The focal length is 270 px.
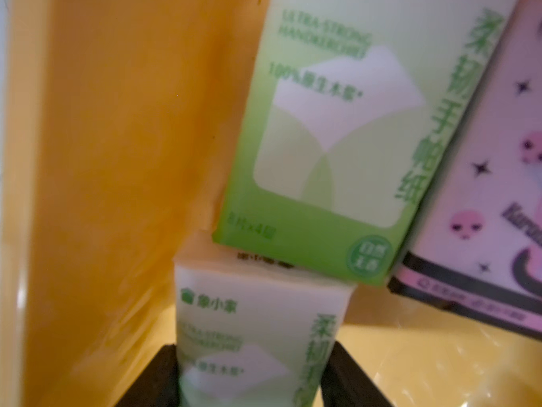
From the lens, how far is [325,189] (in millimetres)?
70

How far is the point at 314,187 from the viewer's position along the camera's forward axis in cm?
7.0

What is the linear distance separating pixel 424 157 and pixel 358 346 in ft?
0.270

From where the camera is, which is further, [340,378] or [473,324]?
[473,324]

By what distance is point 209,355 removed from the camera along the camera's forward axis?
0.071 meters

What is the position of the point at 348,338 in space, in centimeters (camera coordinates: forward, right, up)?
(11.5, 3.3, -5.4)

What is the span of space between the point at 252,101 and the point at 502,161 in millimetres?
61

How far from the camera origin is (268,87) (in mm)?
65

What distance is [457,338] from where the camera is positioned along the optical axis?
4.50 inches

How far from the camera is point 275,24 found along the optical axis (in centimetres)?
6.2

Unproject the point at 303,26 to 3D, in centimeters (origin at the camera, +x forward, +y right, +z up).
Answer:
(6.2, 0.7, 3.7)

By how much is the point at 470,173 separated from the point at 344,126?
3.3 cm

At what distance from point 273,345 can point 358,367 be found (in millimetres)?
28

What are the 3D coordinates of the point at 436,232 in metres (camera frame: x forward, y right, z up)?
(0.074, 0.043, -0.007)

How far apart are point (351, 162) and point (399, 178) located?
1.3cm

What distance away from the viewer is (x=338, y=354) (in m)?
0.084

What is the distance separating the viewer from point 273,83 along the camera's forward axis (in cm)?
6.5

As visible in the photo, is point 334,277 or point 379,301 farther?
point 379,301

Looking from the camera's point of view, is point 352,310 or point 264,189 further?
point 352,310

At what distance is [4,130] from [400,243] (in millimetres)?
152

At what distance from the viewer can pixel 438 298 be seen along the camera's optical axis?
77mm
